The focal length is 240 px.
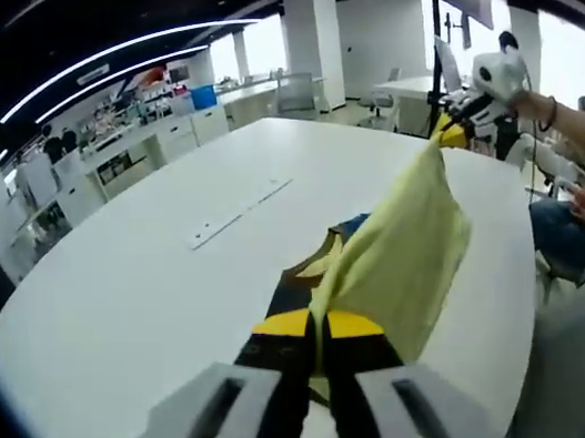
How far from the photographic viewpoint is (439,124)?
0.28 metres

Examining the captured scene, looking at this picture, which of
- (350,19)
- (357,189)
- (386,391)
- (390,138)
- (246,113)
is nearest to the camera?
(386,391)

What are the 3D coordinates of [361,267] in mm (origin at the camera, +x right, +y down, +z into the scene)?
(40, 29, 133)

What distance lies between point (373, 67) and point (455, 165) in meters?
4.69

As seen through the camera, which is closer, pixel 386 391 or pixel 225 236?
pixel 386 391

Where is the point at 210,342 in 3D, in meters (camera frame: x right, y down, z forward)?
(-0.116, 0.168, 0.277)

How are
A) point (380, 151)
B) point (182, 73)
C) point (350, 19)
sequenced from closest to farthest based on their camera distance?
point (380, 151) → point (350, 19) → point (182, 73)

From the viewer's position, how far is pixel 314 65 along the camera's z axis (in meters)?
3.69

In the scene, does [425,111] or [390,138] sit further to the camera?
[425,111]

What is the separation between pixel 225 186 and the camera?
2.019ft

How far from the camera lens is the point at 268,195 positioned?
543 mm

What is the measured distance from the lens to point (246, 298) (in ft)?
1.08

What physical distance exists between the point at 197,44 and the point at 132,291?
25.685 feet

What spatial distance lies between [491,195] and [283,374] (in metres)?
0.58

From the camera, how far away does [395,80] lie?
8.428 feet

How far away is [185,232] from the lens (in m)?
0.48

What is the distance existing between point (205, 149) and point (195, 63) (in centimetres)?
698.0

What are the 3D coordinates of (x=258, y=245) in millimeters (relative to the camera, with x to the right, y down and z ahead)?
(-62, 47, 415)

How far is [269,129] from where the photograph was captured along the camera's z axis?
1010 mm

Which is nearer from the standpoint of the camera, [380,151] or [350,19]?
[380,151]

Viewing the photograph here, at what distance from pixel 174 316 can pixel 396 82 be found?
292.7 centimetres

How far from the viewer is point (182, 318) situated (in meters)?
0.31

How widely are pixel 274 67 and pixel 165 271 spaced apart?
5.72 m
